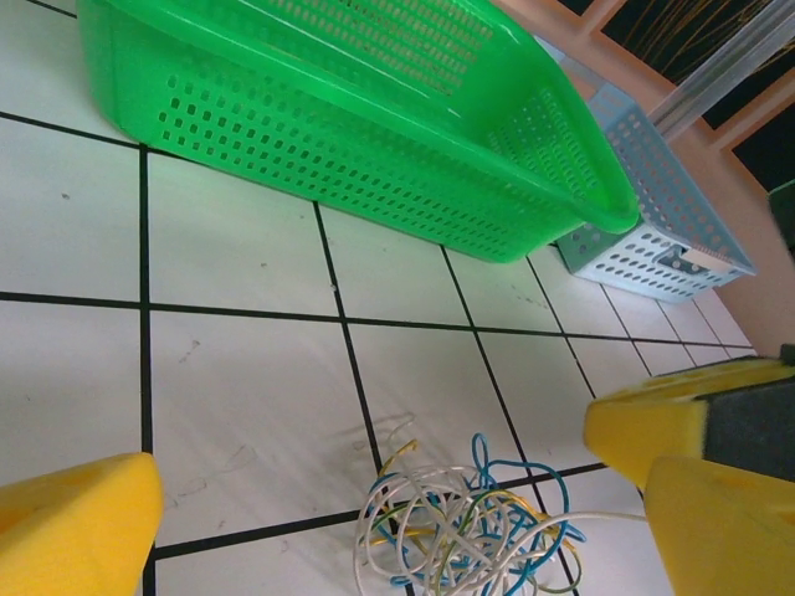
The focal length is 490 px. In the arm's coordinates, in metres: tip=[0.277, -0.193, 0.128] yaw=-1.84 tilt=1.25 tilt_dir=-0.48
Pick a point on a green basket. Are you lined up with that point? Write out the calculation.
Green basket: at (420, 117)
Going straight down, the gripper lands at: (214, 591)
Error right in the picture ≈ 0.020 m
Error up in the picture ≈ 0.183 m
Picture right, in the arm's axes = (cos(yaw), sin(yaw)) = (cos(-1.84), sin(-1.84)) = (-0.266, -0.964)
Picture up, in the arm's axes = (-sin(yaw), cos(yaw)) = (0.964, -0.266)
Move = error right × picture right + error up × picture up = 0.020 × (-0.266, -0.964) + 0.183 × (0.964, -0.266) = (0.171, -0.068) m
Goal = tip + move = (0.277, -0.193) + (0.171, -0.068) = (0.448, -0.261) m
Distance to move = √(0.171² + (-0.068)²) = 0.184 m
Lined up (within 0.02 m)? 0.184 ≥ 0.02, so no
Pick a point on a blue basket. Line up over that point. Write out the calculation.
Blue basket: at (680, 253)
Going straight down, the gripper lands at: (214, 591)
Error right in the picture ≈ 0.309 m
Error up in the picture ≈ 0.274 m
Picture right, in the arm's axes = (cos(yaw), sin(yaw)) = (cos(-1.84), sin(-1.84)) = (-0.266, -0.964)
Picture up, in the arm's axes = (-sin(yaw), cos(yaw)) = (0.964, -0.266)
Move = error right × picture right + error up × picture up = 0.309 × (-0.266, -0.964) + 0.274 × (0.964, -0.266) = (0.182, -0.371) m
Goal = tip + move = (0.277, -0.193) + (0.182, -0.371) = (0.459, -0.564) m
Distance to move = √(0.182² + (-0.371)²) = 0.413 m
Lined up before the move (within 0.02 m)? 0.413 ≥ 0.02, so no
